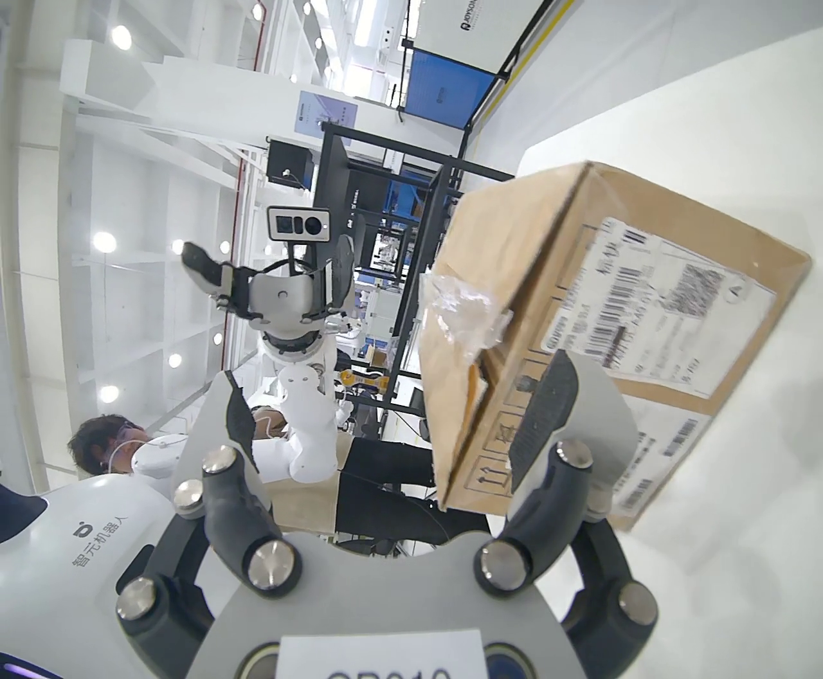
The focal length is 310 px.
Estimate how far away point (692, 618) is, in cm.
18.3
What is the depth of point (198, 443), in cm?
8.3
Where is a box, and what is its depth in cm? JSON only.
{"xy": [604, 265], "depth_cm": 16.3}
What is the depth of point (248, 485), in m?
0.071
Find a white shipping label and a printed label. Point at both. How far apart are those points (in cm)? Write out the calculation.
White shipping label: at (652, 310), depth ≈ 17.3 cm
Printed label: at (429, 654), depth ≈ 4.7 cm
Offset in the image plane ≈ 15.2 cm
Depth offset = 17.3 − 4.7 = 12.6 cm
Straight-line distance = √(offset in the image plane² + depth offset²) = √(15.2² + 12.6²) = 19.7 cm
